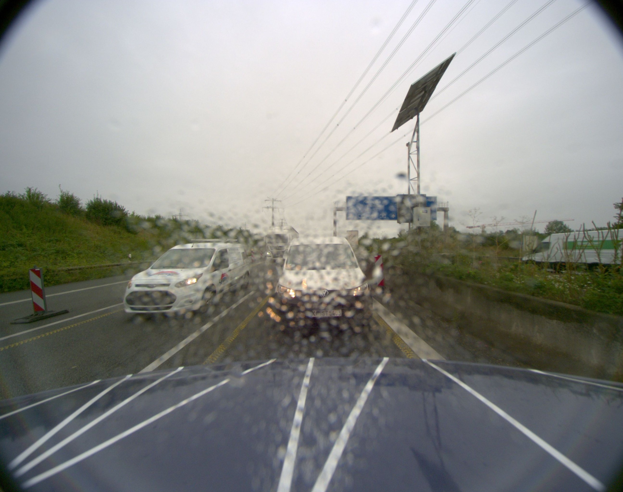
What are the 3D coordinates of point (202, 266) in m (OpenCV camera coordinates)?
(-3.59, 0.60, 7.12)

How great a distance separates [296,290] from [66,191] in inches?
1185

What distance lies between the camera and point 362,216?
38.6 metres

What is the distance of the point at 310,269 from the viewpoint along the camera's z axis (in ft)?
19.2

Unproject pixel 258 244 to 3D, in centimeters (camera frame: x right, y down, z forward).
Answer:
(-1736, -136, 7008)

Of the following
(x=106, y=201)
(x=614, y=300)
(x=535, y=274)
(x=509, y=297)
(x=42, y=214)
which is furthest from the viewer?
(x=106, y=201)

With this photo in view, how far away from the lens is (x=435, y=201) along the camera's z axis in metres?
38.6

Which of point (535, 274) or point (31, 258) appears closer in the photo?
point (535, 274)

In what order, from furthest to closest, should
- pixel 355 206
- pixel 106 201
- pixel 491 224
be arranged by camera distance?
pixel 355 206
pixel 106 201
pixel 491 224

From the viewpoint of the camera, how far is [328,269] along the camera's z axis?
5556 millimetres

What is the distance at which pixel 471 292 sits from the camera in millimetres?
3817

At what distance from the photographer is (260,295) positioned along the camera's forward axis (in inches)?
306

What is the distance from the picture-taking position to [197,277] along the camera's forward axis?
530 cm

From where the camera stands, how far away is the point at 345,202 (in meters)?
38.5

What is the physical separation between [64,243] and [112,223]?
8.74 m

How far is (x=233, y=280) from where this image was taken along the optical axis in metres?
7.12

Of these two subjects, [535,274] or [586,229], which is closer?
[535,274]

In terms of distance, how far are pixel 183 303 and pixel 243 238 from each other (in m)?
63.4

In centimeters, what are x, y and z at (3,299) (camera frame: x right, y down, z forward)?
(-1152, 191, 814)

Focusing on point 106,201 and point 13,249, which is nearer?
point 13,249

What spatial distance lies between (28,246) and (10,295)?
8.11m

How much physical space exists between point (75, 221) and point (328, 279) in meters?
27.8

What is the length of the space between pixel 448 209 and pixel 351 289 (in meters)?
43.0
